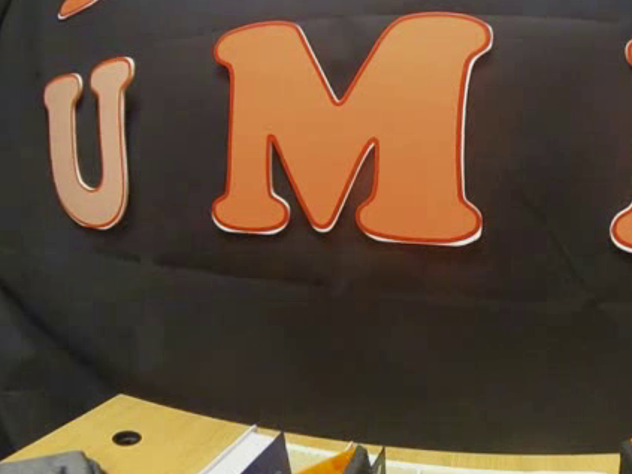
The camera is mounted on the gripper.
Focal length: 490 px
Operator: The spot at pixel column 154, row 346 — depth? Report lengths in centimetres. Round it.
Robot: Around 84 centimetres.
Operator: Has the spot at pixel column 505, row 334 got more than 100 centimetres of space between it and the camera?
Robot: No.
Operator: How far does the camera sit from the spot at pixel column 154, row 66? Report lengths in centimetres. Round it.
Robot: Around 72 centimetres.
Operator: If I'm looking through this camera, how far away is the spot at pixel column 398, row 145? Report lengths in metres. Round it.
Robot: Around 0.58 metres.
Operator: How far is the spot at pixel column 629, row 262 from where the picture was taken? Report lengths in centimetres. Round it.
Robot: Around 49 centimetres.
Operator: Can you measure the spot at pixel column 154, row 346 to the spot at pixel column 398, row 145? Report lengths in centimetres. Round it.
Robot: Around 60 centimetres.
